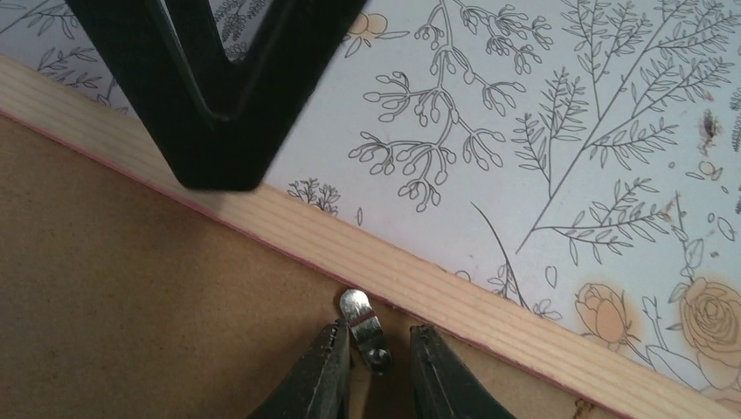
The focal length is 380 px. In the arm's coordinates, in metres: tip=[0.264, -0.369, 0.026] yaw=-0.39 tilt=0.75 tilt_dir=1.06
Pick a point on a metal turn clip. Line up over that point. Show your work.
Metal turn clip: pixel (356, 309)
Where the gripper would land: (377, 344)
Offset right in the picture ≈ -0.006 m
Offset up in the picture ≈ 0.008 m
Picture right, in the arm's axes = (cos(yaw), sin(yaw)) = (cos(-0.39), sin(-0.39)) = (0.925, -0.380)
Picture up, in the arm's axes = (-sin(yaw), cos(yaw)) = (0.380, 0.925)
Move = offset right × picture right + offset up × picture up = -0.006 × (0.925, -0.380) + 0.008 × (0.380, 0.925) = (-0.003, 0.010) m
Goal = tip + move = (0.264, -0.369) + (-0.003, 0.010) = (0.261, -0.359) m
Distance to move = √((-0.003)² + 0.010²) = 0.010 m
Lined up before the move (within 0.02 m)? 0.010 < 0.02, so yes
